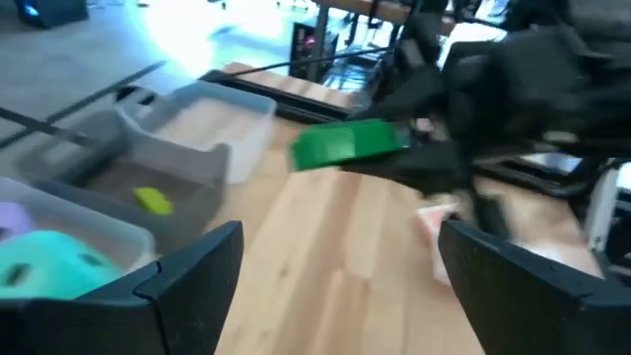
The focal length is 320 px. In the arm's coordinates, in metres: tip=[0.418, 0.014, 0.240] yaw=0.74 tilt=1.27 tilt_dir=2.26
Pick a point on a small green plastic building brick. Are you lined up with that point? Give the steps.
Small green plastic building brick: at (333, 143)
Where the gripper would land if it went straight down: below the picture
Error right in the picture ≈ 0.004 m
Error up in the picture ≈ 0.102 m
Picture right, in the arm's axes = (cos(yaw), sin(yaw)) = (cos(0.74), sin(0.74)) = (0.738, 0.674)
Picture up, in the arm's axes = (-sin(yaw), cos(yaw)) = (-0.674, 0.738)
Move = error right × picture right + error up × picture up = 0.004 × (0.738, 0.674) + 0.102 × (-0.674, 0.738) = (-0.066, 0.078) m
New position = tip + move = (0.418, 0.014) + (-0.066, 0.078) = (0.352, 0.092) m
Distance to move = √((-0.066)² + 0.078²) = 0.102 m
Lined up (within 0.02 m)? 0.102 ≥ 0.02, so no
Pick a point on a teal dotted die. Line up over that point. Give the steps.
Teal dotted die: at (53, 267)
Where the gripper would land if it went straight down: below the picture
Error right in the picture ≈ -0.189 m
Error up in the picture ≈ 0.072 m
Picture right, in the arm's axes = (cos(yaw), sin(yaw)) = (cos(0.74), sin(0.74)) = (0.738, 0.674)
Picture up, in the arm's axes = (-sin(yaw), cos(yaw)) = (-0.674, 0.738)
Move = error right × picture right + error up × picture up = -0.189 × (0.738, 0.674) + 0.072 × (-0.674, 0.738) = (-0.188, -0.074) m
New position = tip + move = (0.418, 0.014) + (-0.188, -0.074) = (0.230, -0.060) m
Distance to move = √((-0.188)² + (-0.074)²) = 0.202 m
Lined up before moving (within 0.02 m)? 0.202 ≥ 0.02, so no
